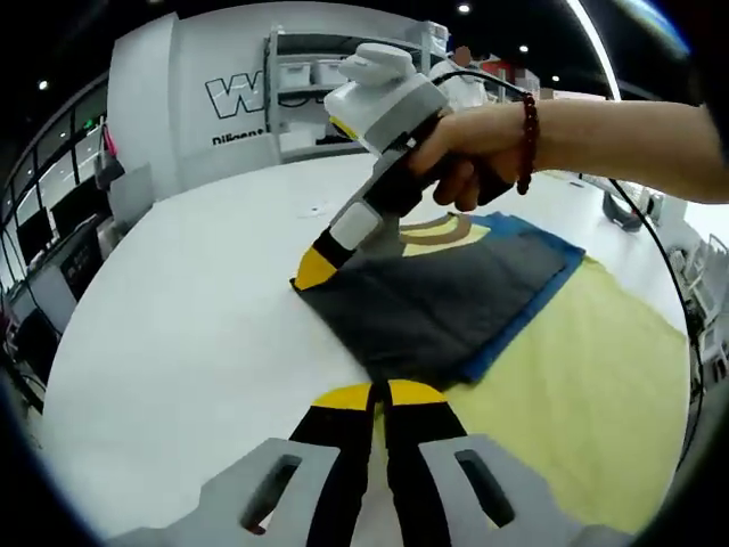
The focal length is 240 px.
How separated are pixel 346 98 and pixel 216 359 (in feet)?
0.66

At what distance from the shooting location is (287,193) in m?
0.47

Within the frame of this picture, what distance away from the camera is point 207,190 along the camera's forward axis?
60.6cm

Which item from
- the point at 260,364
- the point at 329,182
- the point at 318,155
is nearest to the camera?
the point at 260,364

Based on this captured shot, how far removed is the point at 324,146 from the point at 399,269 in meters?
1.98

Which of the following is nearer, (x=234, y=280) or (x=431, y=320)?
(x=431, y=320)

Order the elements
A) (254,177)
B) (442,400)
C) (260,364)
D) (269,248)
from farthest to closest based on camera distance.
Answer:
(254,177), (269,248), (260,364), (442,400)

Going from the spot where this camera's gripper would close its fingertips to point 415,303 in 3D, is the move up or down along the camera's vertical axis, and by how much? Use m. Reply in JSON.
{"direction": "up", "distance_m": 0.027}

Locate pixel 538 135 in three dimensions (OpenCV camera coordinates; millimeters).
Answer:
(103, -85, 103)

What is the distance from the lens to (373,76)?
0.363ft

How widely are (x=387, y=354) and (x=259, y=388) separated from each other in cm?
8.6

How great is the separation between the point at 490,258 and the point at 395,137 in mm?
175

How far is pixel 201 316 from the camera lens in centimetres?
17.8

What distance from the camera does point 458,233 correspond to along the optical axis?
29.4cm

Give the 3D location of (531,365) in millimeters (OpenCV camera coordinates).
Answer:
(115, 65, 135)

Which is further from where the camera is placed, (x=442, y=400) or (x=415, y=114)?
(x=415, y=114)

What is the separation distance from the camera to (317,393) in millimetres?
129

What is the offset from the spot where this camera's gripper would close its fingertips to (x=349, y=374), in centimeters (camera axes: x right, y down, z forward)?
(-1.1, 1.3, 1.7)

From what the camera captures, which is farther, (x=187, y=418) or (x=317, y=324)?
(x=317, y=324)

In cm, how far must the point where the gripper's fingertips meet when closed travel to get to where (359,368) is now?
2.4

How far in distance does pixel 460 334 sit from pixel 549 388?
3.14 inches

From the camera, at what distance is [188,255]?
27.0 cm

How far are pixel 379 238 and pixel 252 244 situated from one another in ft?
0.66

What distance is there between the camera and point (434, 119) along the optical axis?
129mm

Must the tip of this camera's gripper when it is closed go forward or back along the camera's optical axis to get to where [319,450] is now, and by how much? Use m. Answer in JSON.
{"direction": "back", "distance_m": 0.067}

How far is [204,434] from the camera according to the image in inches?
3.75

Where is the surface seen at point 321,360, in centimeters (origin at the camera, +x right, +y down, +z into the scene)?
(-3.2, 5.7, 15.0)
